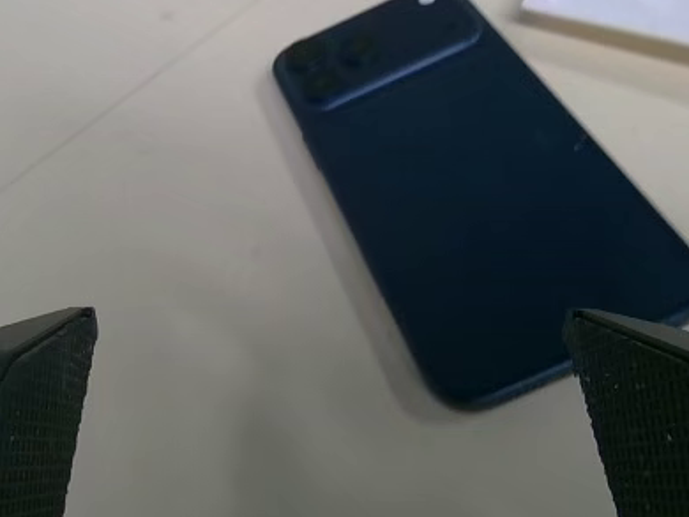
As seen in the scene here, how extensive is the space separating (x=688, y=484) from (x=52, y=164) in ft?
0.843

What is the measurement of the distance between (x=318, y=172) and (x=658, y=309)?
4.42 inches

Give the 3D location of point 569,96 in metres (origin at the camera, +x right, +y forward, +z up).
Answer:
(0.071, 0.232, 0.052)

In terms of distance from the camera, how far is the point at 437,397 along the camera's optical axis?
0.176 m

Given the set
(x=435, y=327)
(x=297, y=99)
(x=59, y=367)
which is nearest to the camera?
(x=59, y=367)

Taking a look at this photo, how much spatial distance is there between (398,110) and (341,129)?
2.0 centimetres

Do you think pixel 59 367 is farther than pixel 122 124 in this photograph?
No

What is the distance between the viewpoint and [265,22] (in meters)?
0.291

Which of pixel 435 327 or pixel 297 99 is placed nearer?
pixel 435 327

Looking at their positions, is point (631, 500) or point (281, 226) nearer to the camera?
point (631, 500)

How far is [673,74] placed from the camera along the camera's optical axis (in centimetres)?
22.7

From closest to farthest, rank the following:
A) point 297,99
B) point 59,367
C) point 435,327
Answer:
1. point 59,367
2. point 435,327
3. point 297,99

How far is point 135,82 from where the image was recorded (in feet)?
0.949

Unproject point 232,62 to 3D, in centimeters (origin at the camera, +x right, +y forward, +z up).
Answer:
(-4.6, 28.1, 8.0)

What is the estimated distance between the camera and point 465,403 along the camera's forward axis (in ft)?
0.554

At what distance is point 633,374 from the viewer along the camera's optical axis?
90 millimetres

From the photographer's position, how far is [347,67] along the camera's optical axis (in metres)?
0.253

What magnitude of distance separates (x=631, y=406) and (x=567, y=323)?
22mm

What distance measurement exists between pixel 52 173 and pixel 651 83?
8.56 inches

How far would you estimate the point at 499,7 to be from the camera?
0.263 metres

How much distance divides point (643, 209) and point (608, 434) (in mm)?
117

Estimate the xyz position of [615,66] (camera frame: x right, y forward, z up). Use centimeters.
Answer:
(8.7, 23.5, 6.2)

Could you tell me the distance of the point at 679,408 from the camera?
8.0 centimetres
